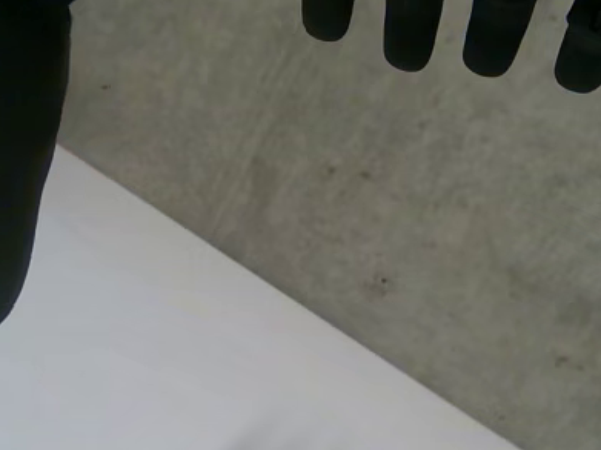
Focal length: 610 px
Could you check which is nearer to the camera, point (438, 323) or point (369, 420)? The nearer one is point (369, 420).
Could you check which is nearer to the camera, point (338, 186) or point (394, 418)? The nearer one is point (394, 418).
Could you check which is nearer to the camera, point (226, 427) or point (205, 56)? The nearer one is point (226, 427).
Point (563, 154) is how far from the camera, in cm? Point (563, 154) sits about 60 centimetres away.
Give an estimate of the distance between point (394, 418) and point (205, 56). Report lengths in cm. About 46 centimetres apart.
